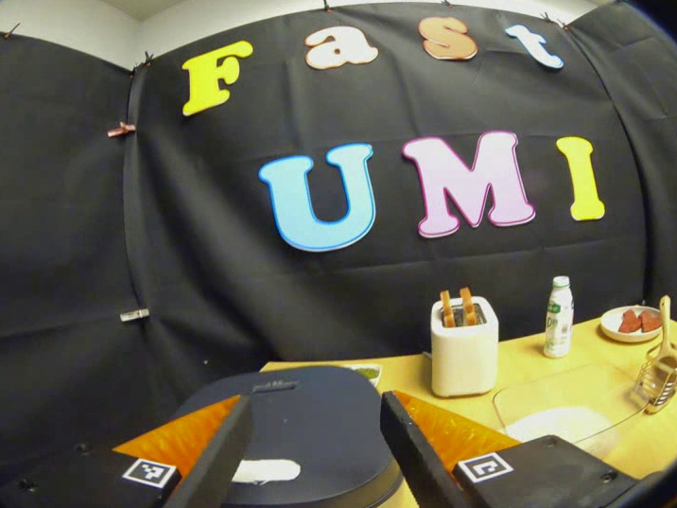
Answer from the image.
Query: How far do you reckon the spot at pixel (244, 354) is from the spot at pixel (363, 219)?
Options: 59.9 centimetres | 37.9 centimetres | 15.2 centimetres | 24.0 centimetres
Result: 59.9 centimetres
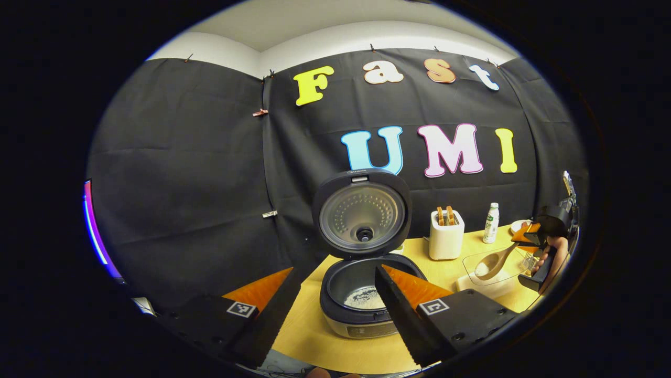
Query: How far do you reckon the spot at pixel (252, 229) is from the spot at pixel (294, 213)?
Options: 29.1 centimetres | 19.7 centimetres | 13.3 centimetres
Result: 29.1 centimetres
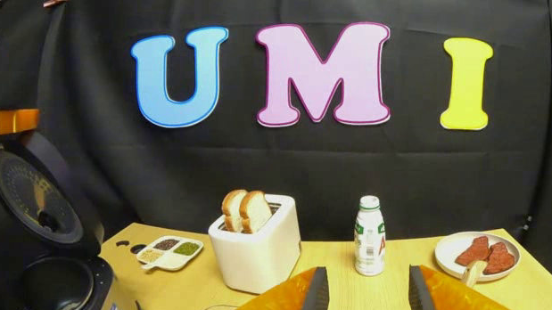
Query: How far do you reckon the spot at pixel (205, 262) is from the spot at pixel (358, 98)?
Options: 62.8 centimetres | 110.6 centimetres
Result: 62.8 centimetres
